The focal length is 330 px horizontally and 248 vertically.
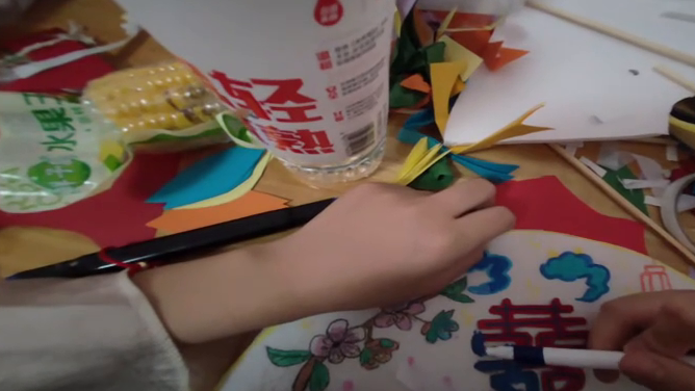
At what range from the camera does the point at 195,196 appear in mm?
214

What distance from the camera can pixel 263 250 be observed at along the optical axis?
0.533ft

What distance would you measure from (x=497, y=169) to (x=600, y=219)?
0.08 m

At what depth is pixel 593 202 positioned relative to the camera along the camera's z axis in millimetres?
187

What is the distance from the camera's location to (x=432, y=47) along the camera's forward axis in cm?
18.1

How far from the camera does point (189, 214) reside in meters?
0.21

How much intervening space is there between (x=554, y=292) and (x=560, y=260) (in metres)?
0.03

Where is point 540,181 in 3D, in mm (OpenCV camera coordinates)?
(128, -12, 196)

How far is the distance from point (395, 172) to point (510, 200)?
0.255ft

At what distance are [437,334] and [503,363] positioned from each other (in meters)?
0.04

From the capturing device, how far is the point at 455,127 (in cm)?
19.5

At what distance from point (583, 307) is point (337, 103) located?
7.58 inches

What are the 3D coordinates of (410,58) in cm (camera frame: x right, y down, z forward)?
(3.6, -10.4, 18.5)

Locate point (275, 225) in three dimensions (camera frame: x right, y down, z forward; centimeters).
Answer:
(-3.6, 2.1, 19.3)

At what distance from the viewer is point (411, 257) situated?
13.8 cm

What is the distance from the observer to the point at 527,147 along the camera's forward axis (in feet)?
0.67

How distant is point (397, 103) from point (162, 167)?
0.15 metres

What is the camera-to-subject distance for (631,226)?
0.18 meters
